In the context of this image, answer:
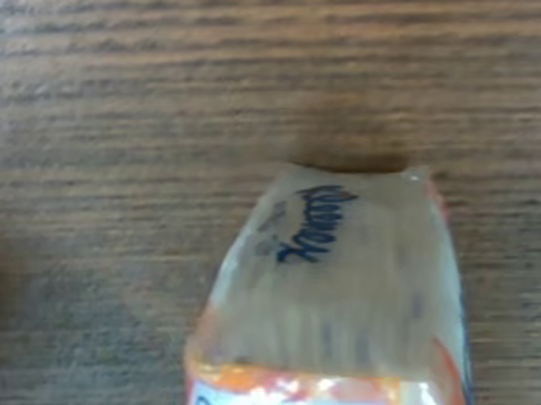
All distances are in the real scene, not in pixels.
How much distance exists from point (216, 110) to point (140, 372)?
0.177 feet

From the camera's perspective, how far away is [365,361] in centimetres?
6.0

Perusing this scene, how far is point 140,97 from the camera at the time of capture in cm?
9.8

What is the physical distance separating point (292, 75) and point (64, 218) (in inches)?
1.83

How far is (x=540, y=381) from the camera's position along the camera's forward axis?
0.359ft

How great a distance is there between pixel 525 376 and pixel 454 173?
4.4 centimetres

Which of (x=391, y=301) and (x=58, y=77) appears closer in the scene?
(x=391, y=301)

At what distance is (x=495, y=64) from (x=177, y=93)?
4.9 cm

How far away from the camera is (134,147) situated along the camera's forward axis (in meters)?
0.101

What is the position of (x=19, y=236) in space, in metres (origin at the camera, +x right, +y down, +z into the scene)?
(-0.043, 0.006, 0.109)

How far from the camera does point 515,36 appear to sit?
0.088 m

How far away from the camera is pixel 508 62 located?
0.089 meters

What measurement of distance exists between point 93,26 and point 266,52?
1.03 inches

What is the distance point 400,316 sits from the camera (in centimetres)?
6.5

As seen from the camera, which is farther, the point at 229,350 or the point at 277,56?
the point at 277,56

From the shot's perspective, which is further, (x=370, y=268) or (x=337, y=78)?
(x=337, y=78)

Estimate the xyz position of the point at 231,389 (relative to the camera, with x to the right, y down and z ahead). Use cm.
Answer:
(-0.4, 1.9, 6.1)

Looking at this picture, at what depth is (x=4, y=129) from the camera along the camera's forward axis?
0.102m

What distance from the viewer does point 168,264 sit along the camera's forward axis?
10.8cm

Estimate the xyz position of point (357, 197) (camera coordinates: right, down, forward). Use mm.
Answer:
(13, -1, 86)
